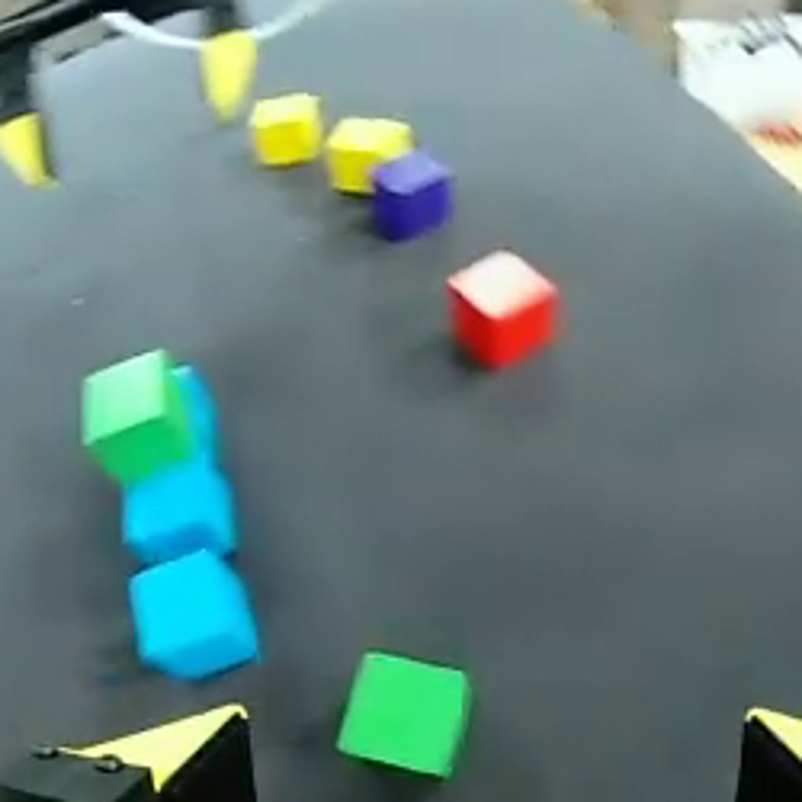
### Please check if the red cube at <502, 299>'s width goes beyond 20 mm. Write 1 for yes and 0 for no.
1

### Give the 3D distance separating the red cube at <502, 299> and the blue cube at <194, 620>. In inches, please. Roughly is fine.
6

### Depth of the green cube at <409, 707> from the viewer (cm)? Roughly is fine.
18

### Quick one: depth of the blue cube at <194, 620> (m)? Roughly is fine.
0.19

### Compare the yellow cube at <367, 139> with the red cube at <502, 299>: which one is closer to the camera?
red cube

